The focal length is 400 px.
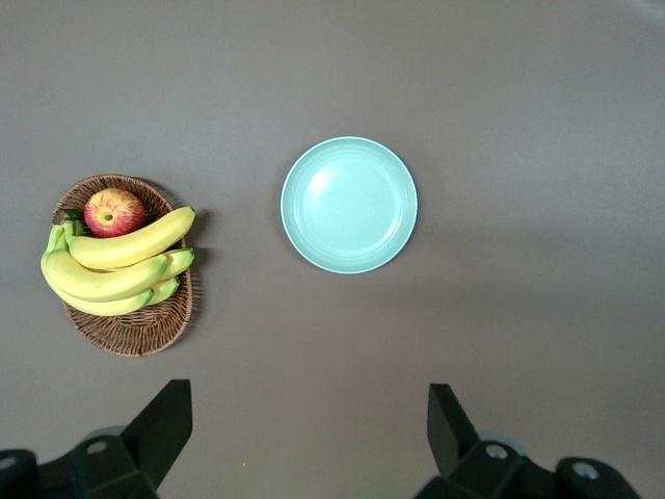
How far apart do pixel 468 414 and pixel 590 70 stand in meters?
0.553

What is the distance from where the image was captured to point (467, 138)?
1.934 ft

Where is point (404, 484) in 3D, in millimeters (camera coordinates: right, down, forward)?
(118, 396, 685)

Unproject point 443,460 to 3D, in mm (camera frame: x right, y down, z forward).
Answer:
(35, 67, 129)

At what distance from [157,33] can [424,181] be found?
44.4cm

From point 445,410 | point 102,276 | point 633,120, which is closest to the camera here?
point 445,410

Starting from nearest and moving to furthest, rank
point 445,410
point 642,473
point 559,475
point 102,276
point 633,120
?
point 559,475
point 445,410
point 102,276
point 633,120
point 642,473

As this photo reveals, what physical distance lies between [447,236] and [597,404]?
0.379 metres

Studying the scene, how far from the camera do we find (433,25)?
0.566m

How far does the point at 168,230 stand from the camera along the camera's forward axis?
55.4 cm

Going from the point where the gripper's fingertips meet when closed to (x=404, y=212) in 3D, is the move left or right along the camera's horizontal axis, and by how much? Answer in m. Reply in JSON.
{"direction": "right", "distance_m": 0.112}

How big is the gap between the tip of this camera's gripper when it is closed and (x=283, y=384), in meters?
0.524

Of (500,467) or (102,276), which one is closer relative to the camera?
(500,467)

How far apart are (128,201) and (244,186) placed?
0.162 m

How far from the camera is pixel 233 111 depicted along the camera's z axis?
0.592 metres

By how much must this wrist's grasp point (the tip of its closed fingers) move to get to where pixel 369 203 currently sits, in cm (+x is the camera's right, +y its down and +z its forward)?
(6.1, -13.8, 44.0)

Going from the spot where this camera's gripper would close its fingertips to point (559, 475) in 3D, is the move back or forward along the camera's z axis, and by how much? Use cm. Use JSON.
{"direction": "back", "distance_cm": 6.8}

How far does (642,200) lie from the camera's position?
1.958 ft

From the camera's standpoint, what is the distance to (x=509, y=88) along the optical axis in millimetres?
577

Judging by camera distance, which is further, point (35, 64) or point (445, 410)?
point (35, 64)

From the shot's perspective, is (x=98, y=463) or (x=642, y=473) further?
(x=642, y=473)

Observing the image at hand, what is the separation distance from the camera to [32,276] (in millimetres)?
643

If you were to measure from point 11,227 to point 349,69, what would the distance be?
0.579 metres

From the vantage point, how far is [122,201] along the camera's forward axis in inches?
21.74

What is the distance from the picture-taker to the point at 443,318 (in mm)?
634

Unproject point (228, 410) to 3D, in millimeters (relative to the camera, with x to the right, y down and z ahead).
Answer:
(-180, 261, 671)

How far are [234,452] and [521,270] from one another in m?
0.560
